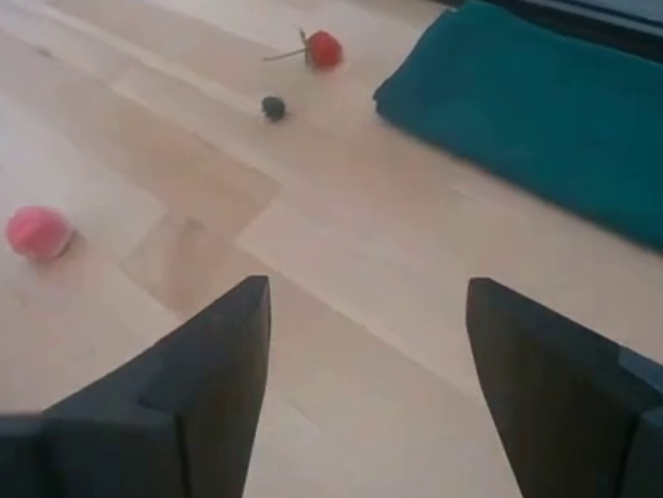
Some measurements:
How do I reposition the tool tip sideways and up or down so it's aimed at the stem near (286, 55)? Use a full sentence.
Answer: The lateral and vertical move bringing the gripper in line with the stem near (286, 55) is 4.3 centimeters to the left and 2.5 centimeters up.
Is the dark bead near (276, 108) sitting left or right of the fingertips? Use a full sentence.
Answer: From the hand's current position, the dark bead near (276, 108) is to the left.
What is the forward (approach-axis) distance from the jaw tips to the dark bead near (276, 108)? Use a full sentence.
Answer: The gripper's remaining advance to be level with the dark bead near (276, 108) is 25.1 centimeters.
